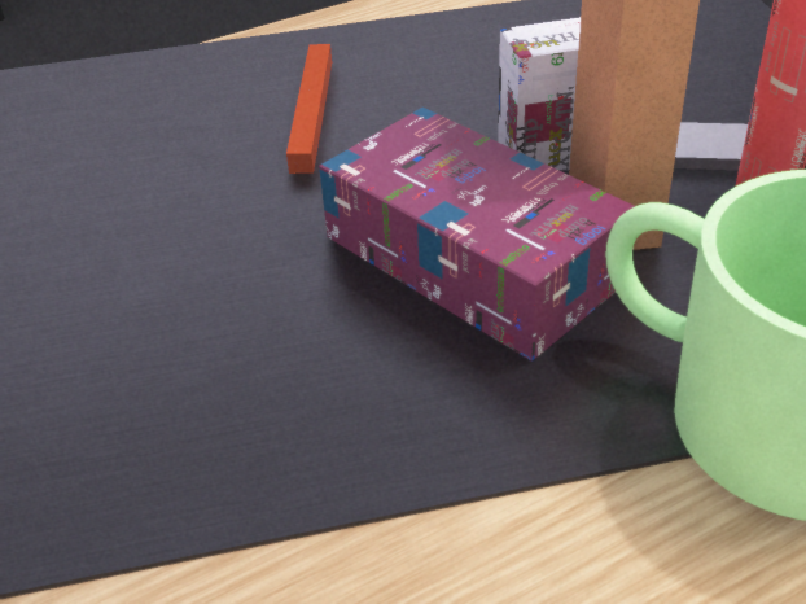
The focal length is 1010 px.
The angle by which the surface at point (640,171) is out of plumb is 0 deg.
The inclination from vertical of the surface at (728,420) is 2 deg.
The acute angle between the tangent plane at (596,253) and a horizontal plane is 90 deg.
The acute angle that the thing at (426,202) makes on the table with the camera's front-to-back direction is 43 deg.
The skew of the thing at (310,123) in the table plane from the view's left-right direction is 88 deg.
